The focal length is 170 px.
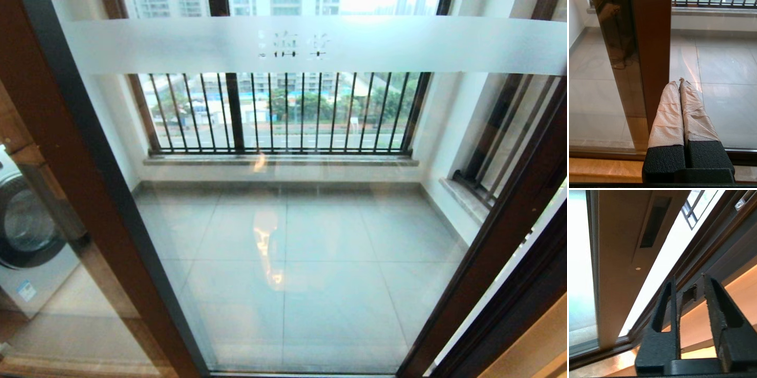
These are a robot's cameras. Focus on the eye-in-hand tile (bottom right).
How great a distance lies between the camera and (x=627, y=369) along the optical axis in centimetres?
108.1

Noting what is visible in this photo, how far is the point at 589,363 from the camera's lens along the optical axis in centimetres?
104.1

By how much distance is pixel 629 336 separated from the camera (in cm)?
116.1

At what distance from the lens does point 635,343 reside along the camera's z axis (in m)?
1.13
